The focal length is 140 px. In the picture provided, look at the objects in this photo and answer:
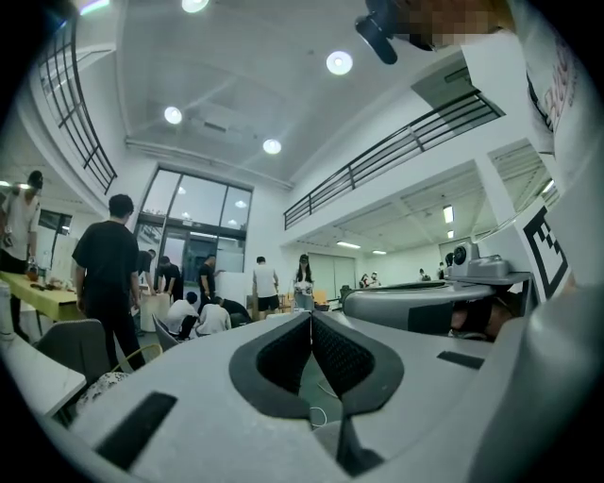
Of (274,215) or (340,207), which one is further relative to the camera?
(274,215)

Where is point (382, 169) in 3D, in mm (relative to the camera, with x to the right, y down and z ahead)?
(1490, -1440, 2481)

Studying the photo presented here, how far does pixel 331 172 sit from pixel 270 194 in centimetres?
248.2

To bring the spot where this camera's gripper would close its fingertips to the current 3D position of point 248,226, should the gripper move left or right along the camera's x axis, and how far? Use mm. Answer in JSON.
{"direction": "left", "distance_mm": 1899}

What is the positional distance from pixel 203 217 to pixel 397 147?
526.8cm

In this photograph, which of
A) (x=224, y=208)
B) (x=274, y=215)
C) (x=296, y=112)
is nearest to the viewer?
(x=296, y=112)

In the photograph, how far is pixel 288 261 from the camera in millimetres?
4892

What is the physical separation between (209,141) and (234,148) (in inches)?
32.32

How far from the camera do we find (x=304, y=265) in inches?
97.55

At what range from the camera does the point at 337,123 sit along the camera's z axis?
317.0cm

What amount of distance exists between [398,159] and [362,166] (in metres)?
0.825

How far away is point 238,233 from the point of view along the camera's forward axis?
14.117 feet

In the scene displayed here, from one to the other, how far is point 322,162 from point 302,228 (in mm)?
2204

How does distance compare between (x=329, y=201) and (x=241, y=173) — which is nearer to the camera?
(x=329, y=201)

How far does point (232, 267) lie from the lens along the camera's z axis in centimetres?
398.5

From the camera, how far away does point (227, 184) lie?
4.419 meters

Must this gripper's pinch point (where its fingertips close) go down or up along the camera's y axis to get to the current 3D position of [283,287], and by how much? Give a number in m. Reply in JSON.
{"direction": "down", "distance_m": 1.458}

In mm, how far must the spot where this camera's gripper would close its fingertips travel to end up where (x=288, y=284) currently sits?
4815

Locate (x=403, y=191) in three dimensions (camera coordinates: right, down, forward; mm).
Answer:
(1583, -838, 2040)

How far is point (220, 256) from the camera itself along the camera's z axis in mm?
3849

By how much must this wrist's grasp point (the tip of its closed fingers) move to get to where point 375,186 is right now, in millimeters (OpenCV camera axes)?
(1238, -1078, 2300)

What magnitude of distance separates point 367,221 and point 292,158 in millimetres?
3147

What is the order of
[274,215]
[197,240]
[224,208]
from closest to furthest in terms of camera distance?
[197,240], [224,208], [274,215]

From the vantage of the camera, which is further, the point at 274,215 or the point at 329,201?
the point at 274,215

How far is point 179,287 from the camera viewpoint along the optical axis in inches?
106.15

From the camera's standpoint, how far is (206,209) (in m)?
3.855

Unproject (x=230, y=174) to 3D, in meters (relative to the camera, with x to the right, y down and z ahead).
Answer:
(-2.624, -2.271, 4.269)
